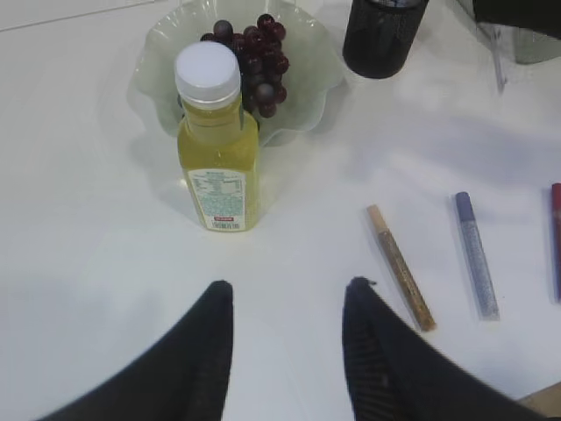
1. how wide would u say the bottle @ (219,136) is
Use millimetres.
Maybe 60 millimetres.
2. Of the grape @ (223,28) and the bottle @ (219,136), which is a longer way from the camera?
My answer is the grape.
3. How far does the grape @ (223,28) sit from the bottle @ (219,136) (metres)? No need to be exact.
~0.17 metres
